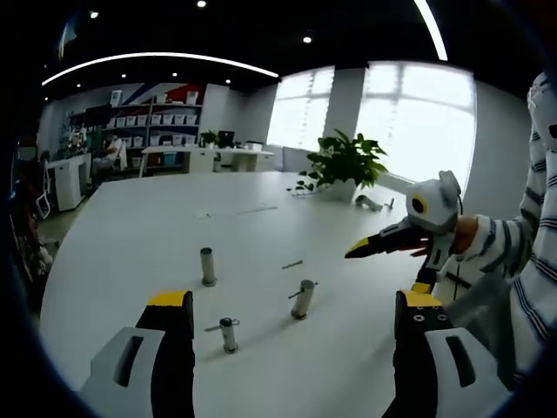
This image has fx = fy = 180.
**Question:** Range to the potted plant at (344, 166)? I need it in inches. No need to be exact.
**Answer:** Relative to the camera, the potted plant at (344, 166) sits at a depth of 34 in.

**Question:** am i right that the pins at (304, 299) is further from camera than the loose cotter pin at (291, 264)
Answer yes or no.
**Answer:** no

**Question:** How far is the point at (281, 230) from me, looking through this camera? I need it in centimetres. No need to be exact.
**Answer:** The distance from the camera to the point at (281, 230) is 50 cm.

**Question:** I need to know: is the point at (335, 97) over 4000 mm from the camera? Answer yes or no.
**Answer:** no

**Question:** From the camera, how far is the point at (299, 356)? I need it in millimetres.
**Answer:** From the lens, the point at (299, 356) is about 180 mm away.

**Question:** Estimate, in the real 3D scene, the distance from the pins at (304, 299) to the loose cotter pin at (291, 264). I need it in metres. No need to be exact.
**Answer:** Taking depth into account, the pins at (304, 299) and the loose cotter pin at (291, 264) are 0.14 m apart.

